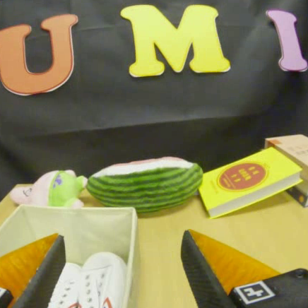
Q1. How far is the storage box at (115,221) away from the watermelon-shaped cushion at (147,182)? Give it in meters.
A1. 0.200 meters

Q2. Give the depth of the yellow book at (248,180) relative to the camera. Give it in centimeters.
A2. 52.4 centimeters

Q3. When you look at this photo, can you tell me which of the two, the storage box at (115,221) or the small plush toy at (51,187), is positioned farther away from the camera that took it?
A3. the small plush toy

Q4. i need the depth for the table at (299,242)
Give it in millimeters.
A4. 344 millimeters

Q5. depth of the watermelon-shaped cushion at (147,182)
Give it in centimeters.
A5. 51.5 centimeters

